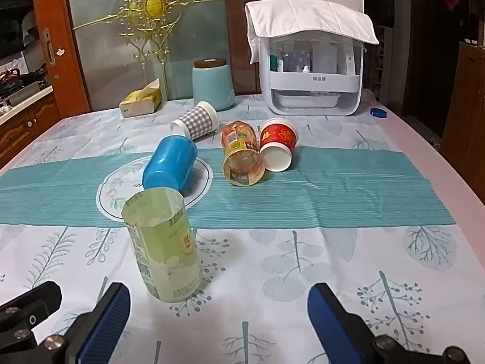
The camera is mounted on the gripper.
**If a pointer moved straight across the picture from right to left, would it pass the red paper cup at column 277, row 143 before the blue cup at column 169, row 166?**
yes

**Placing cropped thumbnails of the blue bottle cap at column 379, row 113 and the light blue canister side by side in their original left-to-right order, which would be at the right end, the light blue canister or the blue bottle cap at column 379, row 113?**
the blue bottle cap

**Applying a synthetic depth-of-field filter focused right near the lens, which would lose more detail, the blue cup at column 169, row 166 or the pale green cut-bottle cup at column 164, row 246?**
the blue cup

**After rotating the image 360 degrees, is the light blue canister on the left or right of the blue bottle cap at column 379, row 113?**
left

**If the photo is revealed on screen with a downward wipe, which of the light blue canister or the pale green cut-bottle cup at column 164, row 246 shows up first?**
the light blue canister

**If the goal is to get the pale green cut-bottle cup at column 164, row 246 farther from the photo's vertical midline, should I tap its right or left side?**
right

